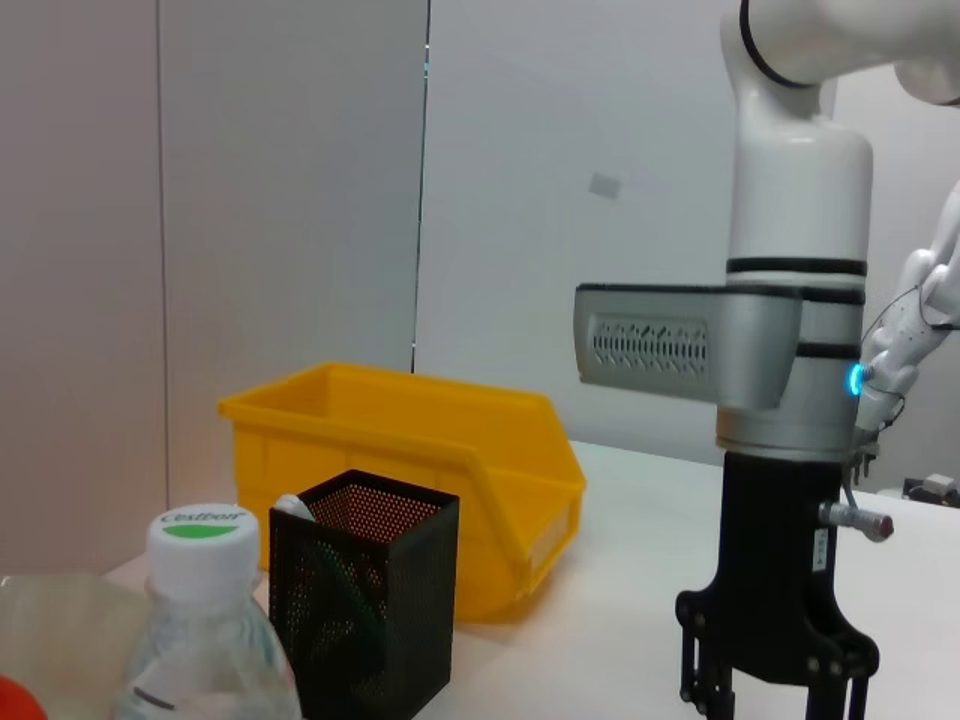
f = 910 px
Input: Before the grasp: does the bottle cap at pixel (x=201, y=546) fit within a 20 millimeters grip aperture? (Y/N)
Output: N
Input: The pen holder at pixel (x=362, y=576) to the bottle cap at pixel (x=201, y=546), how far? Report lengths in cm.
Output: approximately 18.8 centimeters
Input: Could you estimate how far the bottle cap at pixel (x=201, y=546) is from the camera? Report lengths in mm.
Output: approximately 254 millimeters
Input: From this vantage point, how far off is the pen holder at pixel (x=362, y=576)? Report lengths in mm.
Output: approximately 434 millimeters
